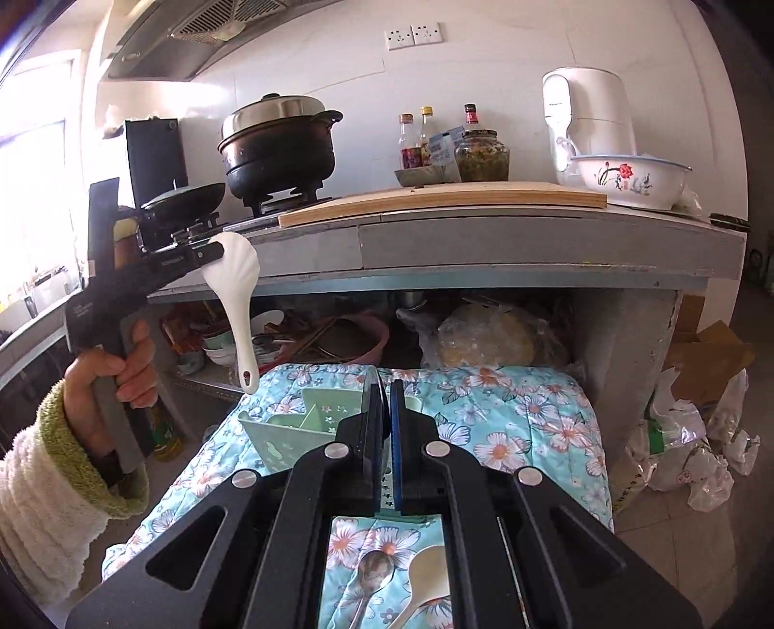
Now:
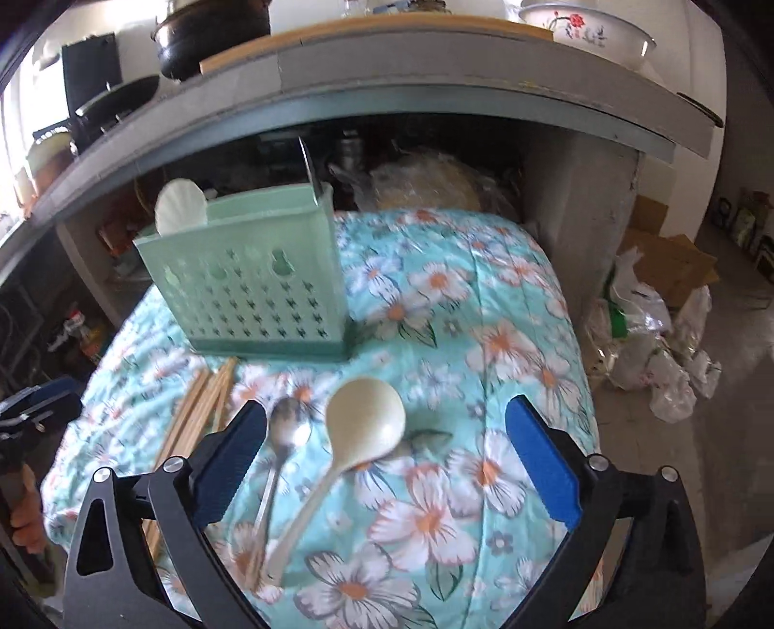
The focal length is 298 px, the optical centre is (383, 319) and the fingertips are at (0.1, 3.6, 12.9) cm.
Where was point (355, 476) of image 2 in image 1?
[428, 608]
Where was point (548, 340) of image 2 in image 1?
[584, 500]
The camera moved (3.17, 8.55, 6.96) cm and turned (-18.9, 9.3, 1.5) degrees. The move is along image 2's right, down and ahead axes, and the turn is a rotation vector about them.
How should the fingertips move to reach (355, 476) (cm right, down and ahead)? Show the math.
In image 1: (428, 608)
Lens distortion: too large to triangulate
Depth ≈ 18.5 cm
Right of the camera ≈ -1.9 cm
Down from the camera ≈ 10.8 cm
From the fingertips = (right, down, depth) - fingertips = (-1.9, 10.8, 18.5) - (0.1, 3.6, 12.9) = (-2.0, 7.2, 5.6) cm
Would closing now pinch that exact spot? no
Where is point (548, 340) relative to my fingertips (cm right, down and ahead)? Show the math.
In image 1: (584, 500)
Lens distortion: too large to triangulate
Depth ≈ 24.3 cm
Right of the camera ≈ 15.1 cm
Down from the camera ≈ 1.9 cm
From the fingertips = (right, down, depth) - fingertips = (15.1, 1.9, 24.3) - (0.1, 3.6, 12.9) = (15.0, -1.7, 11.4) cm
Would closing now pinch that exact spot? no
